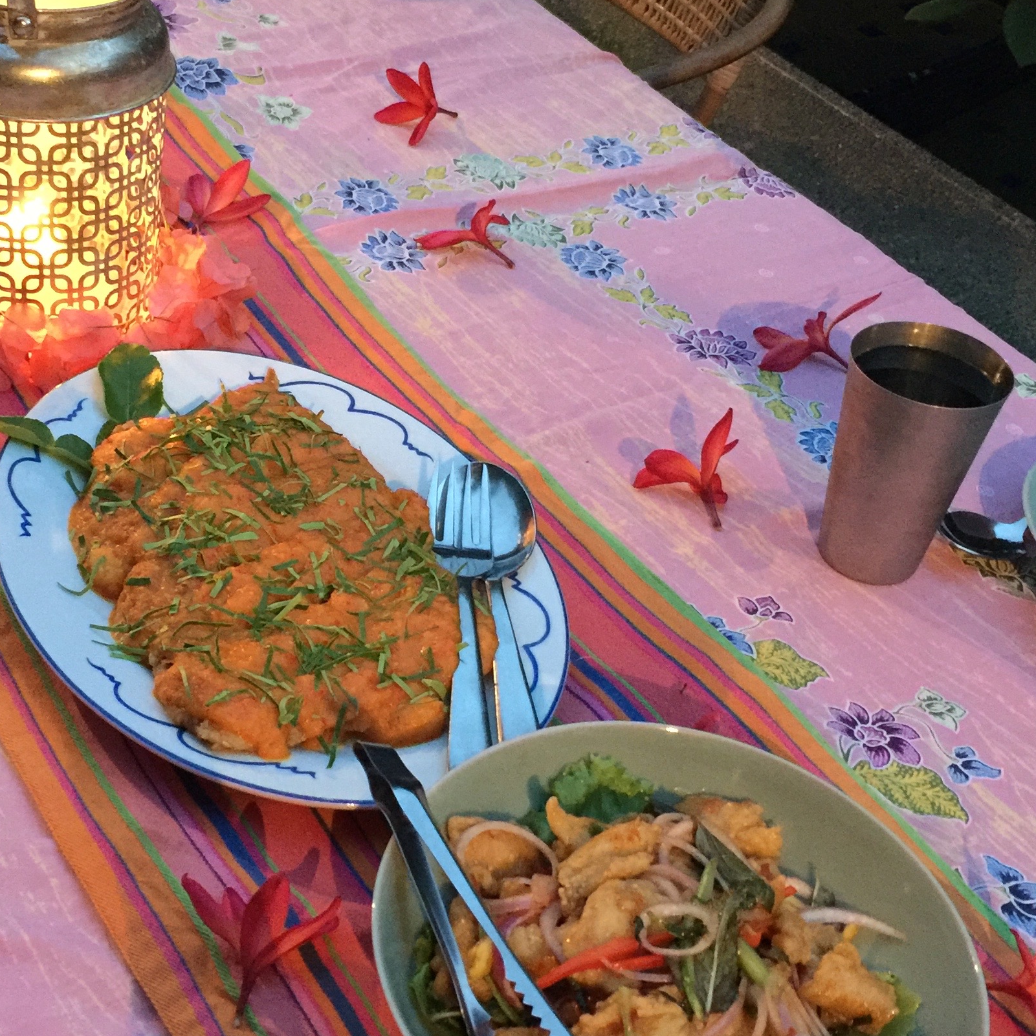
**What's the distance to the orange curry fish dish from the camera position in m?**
Approx. 1.007 m.

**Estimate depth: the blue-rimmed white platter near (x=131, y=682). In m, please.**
Approx. 0.993 m.

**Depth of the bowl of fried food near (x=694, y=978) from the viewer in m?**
Approx. 0.836 m.

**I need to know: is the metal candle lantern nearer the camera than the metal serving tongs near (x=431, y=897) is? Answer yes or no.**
No.

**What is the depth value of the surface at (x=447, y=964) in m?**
Approx. 0.848 m.

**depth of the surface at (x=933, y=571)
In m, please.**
Approx. 1.188 m.

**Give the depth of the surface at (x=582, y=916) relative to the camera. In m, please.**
Approx. 0.851 m.

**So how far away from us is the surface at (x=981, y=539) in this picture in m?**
Approx. 1.190 m.

